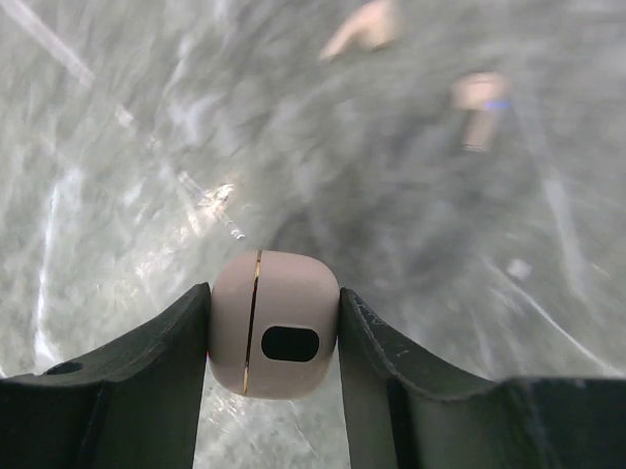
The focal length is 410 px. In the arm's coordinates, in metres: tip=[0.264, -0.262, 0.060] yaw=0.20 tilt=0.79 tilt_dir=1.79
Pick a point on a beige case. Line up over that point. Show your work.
Beige case: pixel (276, 299)
Spot straight below the gripper: (278, 297)
Offset right in the picture ≈ 0.001 m
Offset up in the picture ≈ 0.004 m
Picture right, in the arm's axes = (cos(yaw), sin(yaw)) = (cos(0.20), sin(0.20)) = (0.980, 0.199)
Picture up, in the arm's axes = (-sin(yaw), cos(yaw)) = (-0.199, 0.980)
Move = offset right · picture right + offset up · picture up = 0.001 · (0.980, 0.199) + 0.004 · (-0.199, 0.980) = (0.000, 0.004) m
Goal = tip + move = (0.264, -0.262) + (0.000, 0.004) = (0.264, -0.258) m
Length of the move = √(0.000² + 0.004²) = 0.004 m
Already lined up (within 0.02 m)? 0.004 < 0.02, so yes
